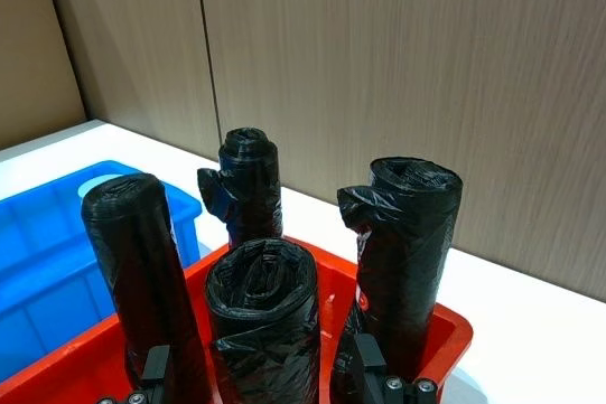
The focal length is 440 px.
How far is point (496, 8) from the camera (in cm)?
32.1
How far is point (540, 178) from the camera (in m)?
0.350
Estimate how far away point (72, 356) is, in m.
0.261
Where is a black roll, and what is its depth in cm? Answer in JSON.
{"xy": [126, 212], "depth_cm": 21.5}
